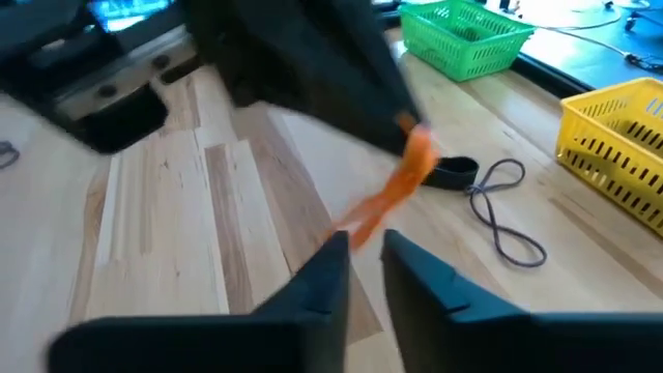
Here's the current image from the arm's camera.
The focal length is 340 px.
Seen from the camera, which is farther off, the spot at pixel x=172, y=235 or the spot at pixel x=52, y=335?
The spot at pixel x=172, y=235

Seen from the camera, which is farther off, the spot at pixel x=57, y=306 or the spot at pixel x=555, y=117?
The spot at pixel x=555, y=117

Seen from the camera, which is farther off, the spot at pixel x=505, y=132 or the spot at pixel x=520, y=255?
The spot at pixel x=505, y=132

